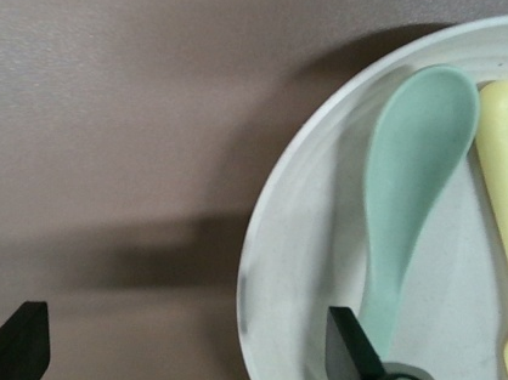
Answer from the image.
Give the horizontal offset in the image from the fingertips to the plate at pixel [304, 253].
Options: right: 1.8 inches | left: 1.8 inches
right: 1.8 inches
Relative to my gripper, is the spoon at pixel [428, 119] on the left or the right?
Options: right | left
right
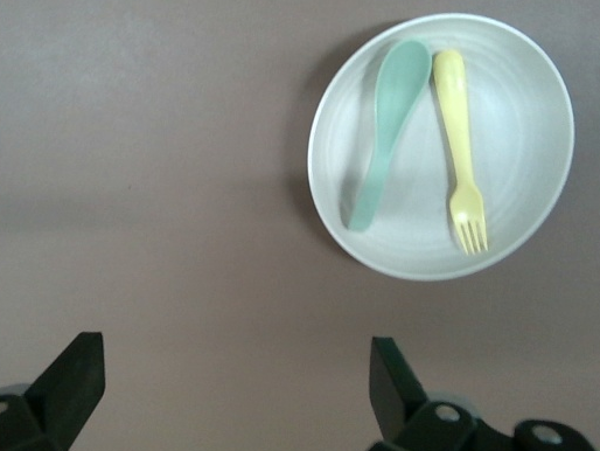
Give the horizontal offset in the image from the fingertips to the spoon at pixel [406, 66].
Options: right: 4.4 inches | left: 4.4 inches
right: 4.4 inches
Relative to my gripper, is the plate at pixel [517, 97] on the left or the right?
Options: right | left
right
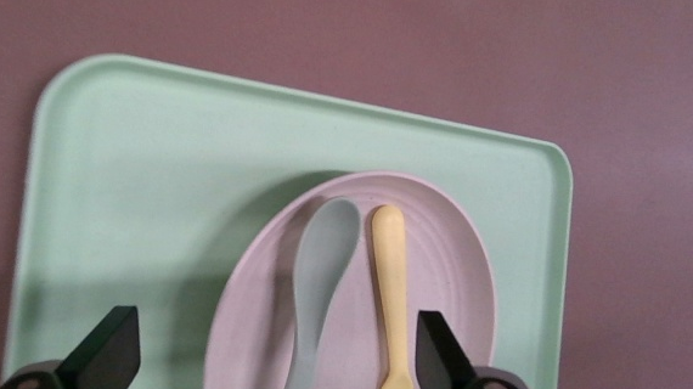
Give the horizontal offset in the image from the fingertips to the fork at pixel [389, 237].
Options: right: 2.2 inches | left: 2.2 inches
right: 2.2 inches
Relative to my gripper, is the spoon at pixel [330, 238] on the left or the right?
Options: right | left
right
